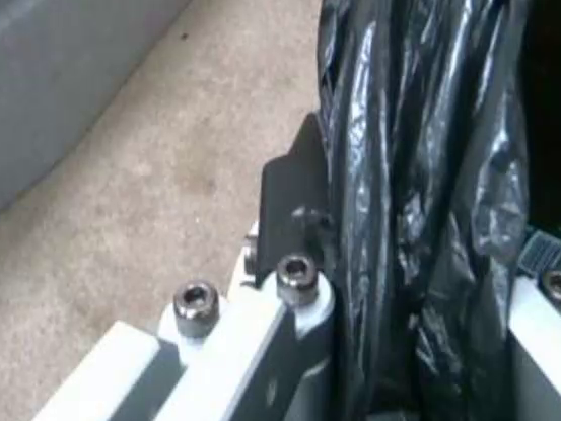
Please report the distance between the lens and the spot at pixel (x=70, y=180). Roughly is fine. -> ~606 mm
Where along the depth axis is the spot at pixel (x=7, y=85), counting from the camera? Roughly is fine. -> ~523 mm
What is the direct line distance between the spot at pixel (x=55, y=129) and the spot at pixel (x=70, y=180)? Roughly is fine. -> ~50 mm
Quick sanity check: the spot at pixel (x=37, y=227) more than 300 mm out from the camera? -> yep
Going by depth from the camera, is the spot at pixel (x=69, y=129) the nearer one relative to the spot at pixel (x=26, y=365)? -> nope
Depth order question: does the spot at pixel (x=55, y=129) come after the spot at pixel (x=144, y=54) going away from the camera? -> nope
